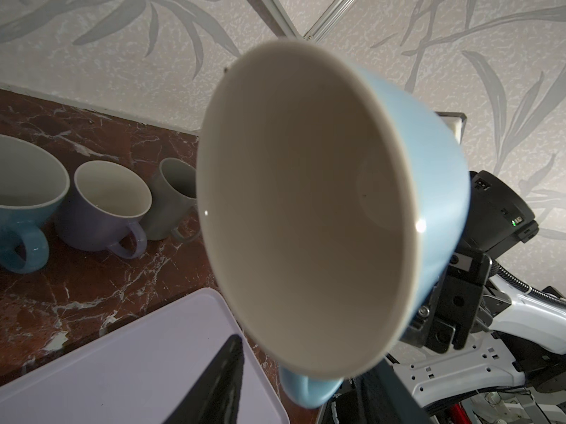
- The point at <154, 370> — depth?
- Depth: 31.4 cm.
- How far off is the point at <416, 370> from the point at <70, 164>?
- About 66.1 cm.
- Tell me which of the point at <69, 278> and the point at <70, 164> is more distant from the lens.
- Probably the point at <70, 164>.
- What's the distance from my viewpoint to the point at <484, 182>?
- I'd estimate 19.7 cm.
